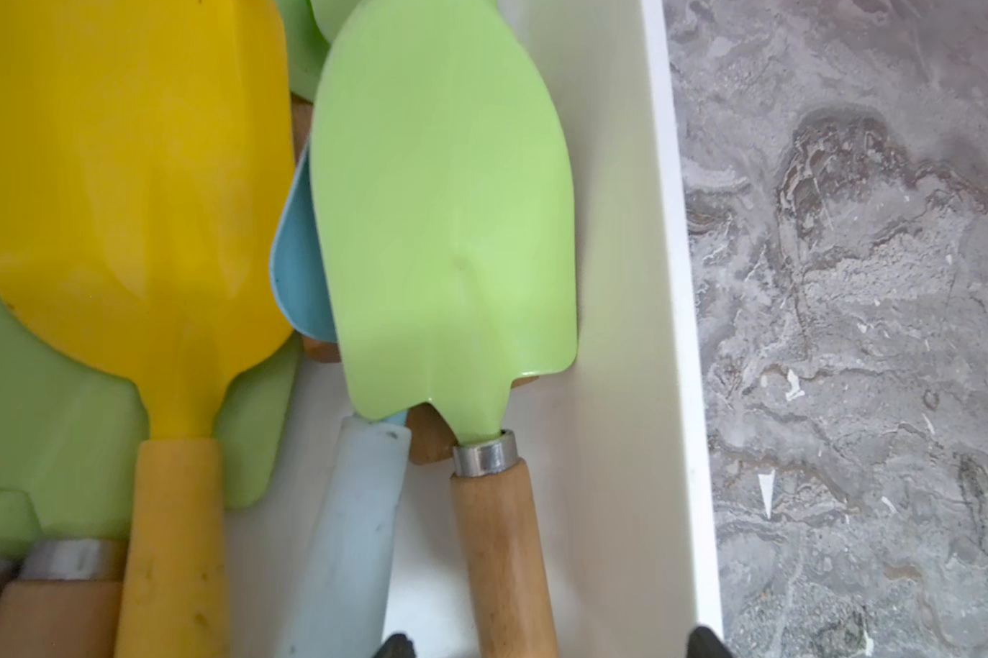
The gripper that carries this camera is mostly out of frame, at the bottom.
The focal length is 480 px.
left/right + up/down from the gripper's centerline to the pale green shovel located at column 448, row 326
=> Left by 1.1 in, then up by 1.7 in
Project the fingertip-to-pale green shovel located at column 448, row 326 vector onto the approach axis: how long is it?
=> 2.2 in
